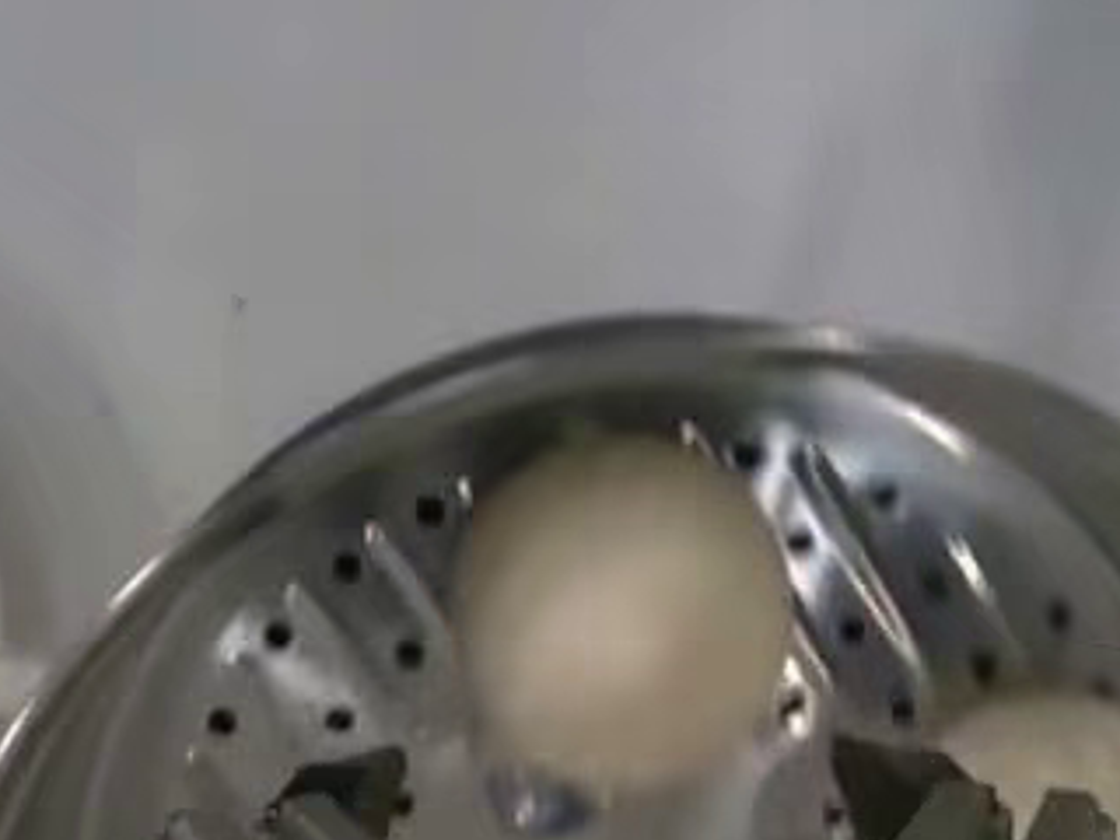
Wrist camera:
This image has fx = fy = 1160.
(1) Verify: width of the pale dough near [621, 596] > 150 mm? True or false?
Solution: false
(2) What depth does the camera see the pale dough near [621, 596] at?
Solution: approximately 219 mm
